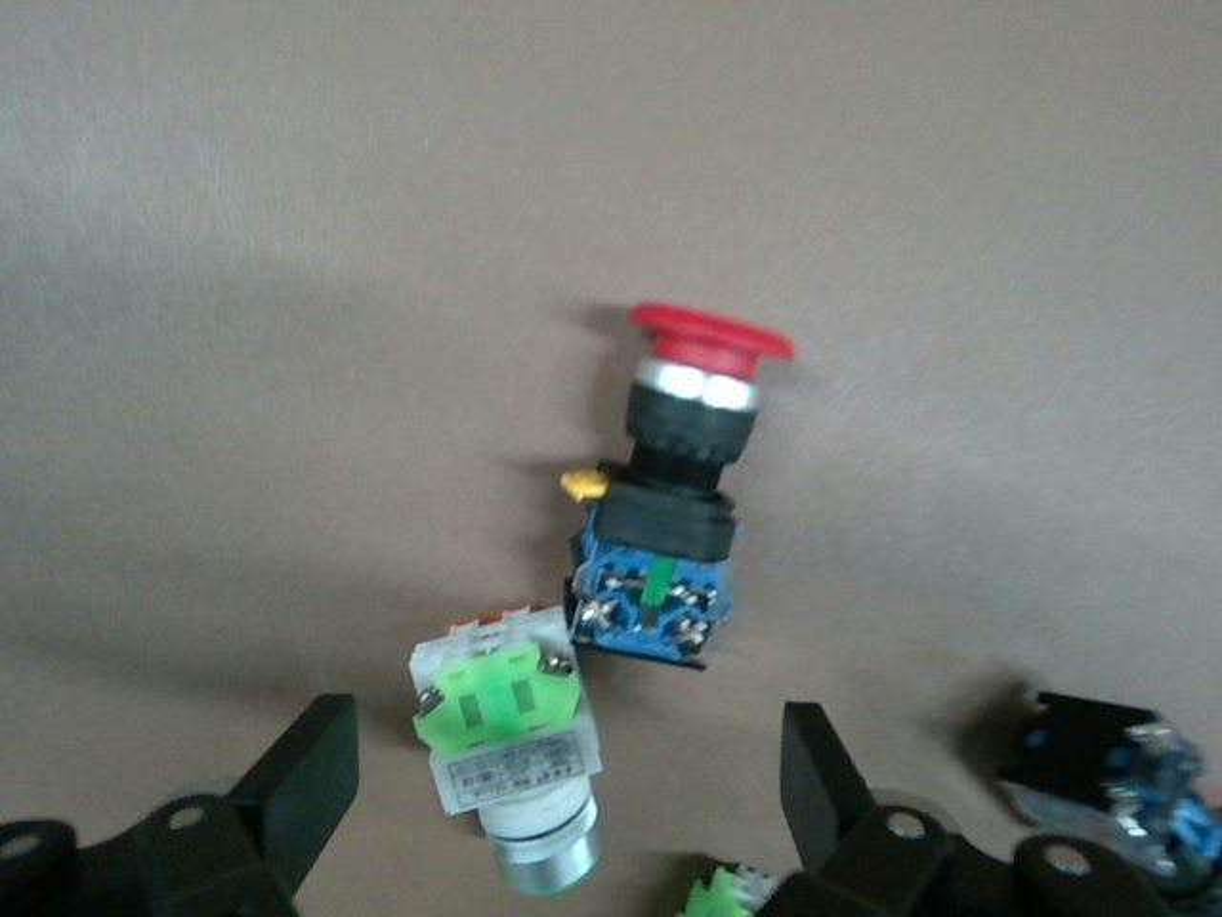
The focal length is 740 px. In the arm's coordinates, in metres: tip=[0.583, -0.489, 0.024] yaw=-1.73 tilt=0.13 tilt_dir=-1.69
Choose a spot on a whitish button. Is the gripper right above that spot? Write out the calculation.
Whitish button: at (503, 736)
Spot straight below the gripper: (570, 745)
Offset right in the image ≈ -0.015 m
Offset up in the image ≈ 0.003 m
Image right, in the arm's axes = (cos(yaw), sin(yaw)) = (cos(-1.73), sin(-1.73)) = (-0.159, -0.987)
Image up, in the arm's axes = (-sin(yaw), cos(yaw)) = (0.987, -0.159)
Move = offset right × image right + offset up × image up = -0.015 × (-0.159, -0.987) + 0.003 × (0.987, -0.159) = (0.005, 0.014) m
Goal = tip + move = (0.583, -0.489) + (0.005, 0.014) = (0.588, -0.475) m
Length of the move = √(0.005² + 0.014²) = 0.015 m
Lined up (within 0.02 m)? 0.015 < 0.02, so yes
